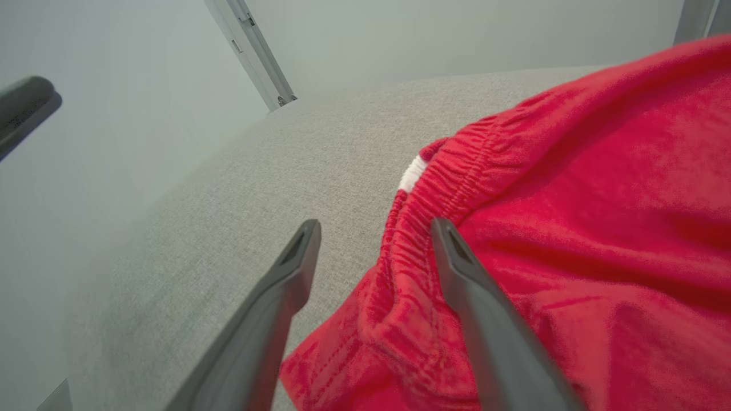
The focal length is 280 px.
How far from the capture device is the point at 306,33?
0.778 metres

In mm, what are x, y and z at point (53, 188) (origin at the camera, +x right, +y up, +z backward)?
(-577, 33, -493)

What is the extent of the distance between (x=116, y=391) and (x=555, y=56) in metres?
0.711

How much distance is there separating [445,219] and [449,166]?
2.4cm

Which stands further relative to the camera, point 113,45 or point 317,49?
point 317,49

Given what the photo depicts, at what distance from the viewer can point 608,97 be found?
8.4 centimetres

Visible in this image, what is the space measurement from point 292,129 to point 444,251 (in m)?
0.344

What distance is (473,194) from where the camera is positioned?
109 mm

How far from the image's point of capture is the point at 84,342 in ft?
0.772

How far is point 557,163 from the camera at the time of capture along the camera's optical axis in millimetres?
99

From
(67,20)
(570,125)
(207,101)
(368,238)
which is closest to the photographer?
(570,125)

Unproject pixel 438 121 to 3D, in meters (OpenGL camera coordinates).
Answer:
(0.068, 0.079, -0.264)

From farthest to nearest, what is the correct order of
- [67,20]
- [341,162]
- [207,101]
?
[207,101]
[67,20]
[341,162]

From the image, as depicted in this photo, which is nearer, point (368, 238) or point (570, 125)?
point (570, 125)

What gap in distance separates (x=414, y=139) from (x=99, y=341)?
32.0 cm

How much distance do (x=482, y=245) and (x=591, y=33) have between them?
1.788 ft

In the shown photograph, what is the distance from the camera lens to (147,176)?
0.629 m

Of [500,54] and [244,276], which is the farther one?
[500,54]

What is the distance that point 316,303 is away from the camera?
0.537 feet

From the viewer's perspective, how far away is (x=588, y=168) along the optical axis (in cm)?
9.4

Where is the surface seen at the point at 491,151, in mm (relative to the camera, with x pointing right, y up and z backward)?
(47, 21, -107)

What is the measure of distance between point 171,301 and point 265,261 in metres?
0.088

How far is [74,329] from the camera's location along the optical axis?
256mm
